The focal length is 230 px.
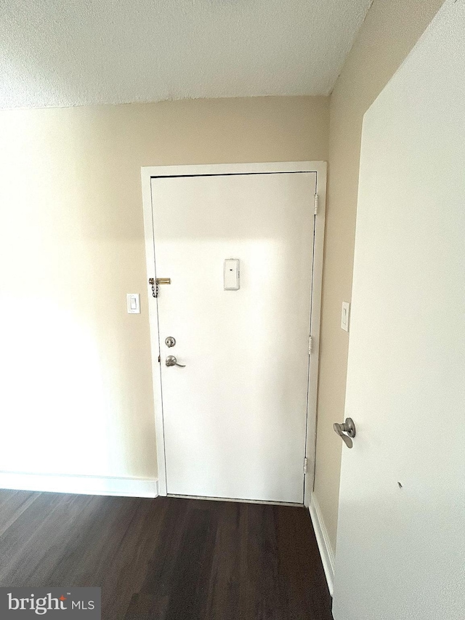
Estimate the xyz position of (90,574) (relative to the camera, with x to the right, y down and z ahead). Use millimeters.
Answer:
(-688, 1280, 1132)

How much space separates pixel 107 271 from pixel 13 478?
161cm

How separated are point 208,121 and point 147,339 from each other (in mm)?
1251

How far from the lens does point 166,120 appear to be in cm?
125

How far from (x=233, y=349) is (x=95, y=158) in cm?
132

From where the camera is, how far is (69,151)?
1.30 metres

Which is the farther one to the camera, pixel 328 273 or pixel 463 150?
pixel 328 273

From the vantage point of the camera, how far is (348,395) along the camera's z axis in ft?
2.75

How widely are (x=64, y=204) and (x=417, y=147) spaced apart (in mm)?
1622

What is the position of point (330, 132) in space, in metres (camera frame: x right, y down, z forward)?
(0.50, -0.89, 1.18)

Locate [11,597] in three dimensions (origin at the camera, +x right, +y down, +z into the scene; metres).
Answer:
(-0.98, 1.28, 1.04)

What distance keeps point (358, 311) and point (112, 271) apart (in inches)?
51.3

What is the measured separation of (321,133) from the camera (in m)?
1.21

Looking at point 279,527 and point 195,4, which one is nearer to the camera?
point 195,4

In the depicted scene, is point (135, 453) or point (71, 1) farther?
point (135, 453)

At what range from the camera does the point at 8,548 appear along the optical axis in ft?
4.14

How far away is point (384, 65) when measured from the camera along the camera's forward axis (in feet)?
2.39

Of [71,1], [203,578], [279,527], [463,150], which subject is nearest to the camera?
[463,150]

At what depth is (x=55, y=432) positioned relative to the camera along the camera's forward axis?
156 cm

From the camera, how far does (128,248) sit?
1355mm

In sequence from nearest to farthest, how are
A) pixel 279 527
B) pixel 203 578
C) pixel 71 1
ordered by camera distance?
pixel 71 1
pixel 203 578
pixel 279 527

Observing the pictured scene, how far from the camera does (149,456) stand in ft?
5.04

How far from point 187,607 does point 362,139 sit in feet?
6.40
